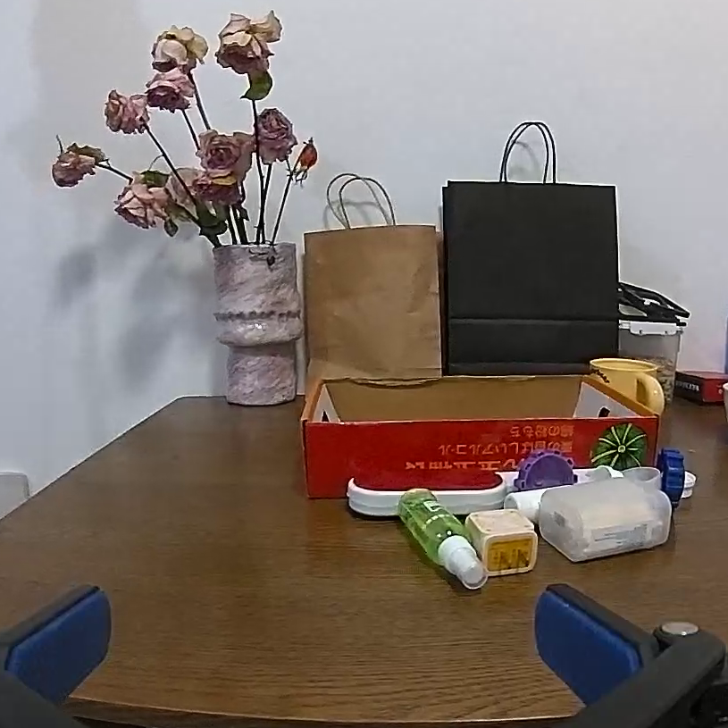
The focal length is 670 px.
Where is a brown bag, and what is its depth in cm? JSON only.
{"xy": [370, 280], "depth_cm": 99.1}
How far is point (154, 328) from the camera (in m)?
1.115
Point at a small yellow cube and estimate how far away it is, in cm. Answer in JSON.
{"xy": [504, 538], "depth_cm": 43.1}
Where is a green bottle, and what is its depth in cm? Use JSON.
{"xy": [434, 530], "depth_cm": 45.8}
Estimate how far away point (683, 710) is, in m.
0.075
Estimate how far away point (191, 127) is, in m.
0.995
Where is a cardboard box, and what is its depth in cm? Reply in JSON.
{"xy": [370, 432], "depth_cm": 57.9}
